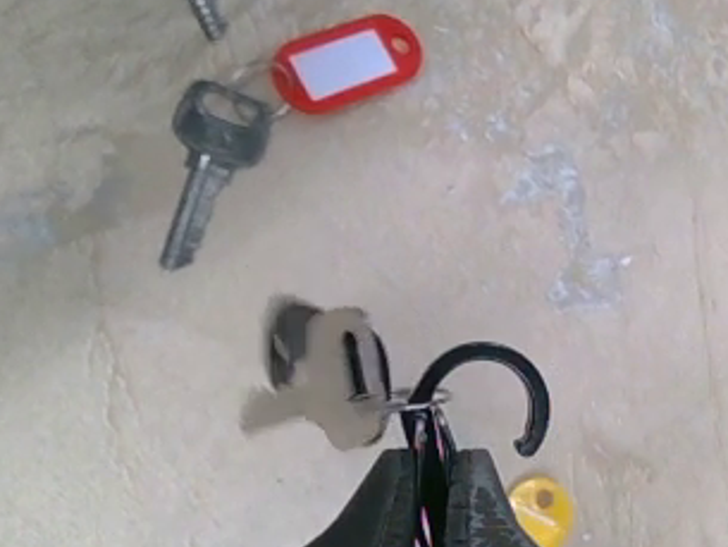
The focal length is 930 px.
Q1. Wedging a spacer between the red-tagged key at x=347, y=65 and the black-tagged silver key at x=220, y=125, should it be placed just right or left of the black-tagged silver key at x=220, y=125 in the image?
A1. right

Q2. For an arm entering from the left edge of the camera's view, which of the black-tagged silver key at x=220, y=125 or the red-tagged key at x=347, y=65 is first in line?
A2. the black-tagged silver key

